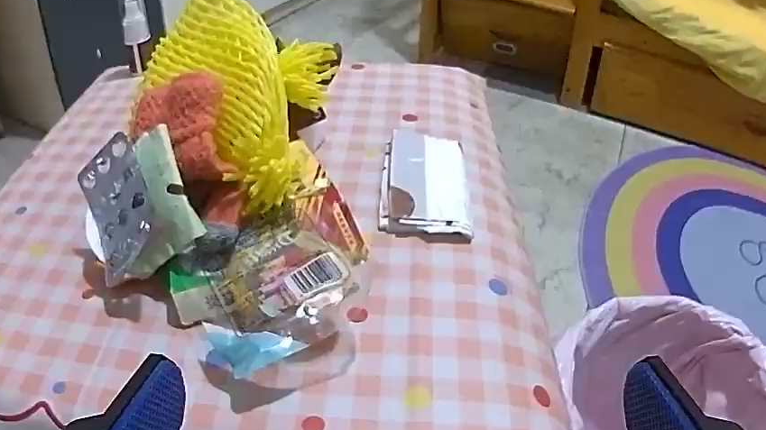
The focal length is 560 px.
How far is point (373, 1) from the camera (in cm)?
210.0
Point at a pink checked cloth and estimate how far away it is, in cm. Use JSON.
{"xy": [432, 392], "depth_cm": 29.8}
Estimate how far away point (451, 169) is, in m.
0.45
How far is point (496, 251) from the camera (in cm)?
40.4
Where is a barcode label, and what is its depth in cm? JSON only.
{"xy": [322, 270], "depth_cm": 31.3}
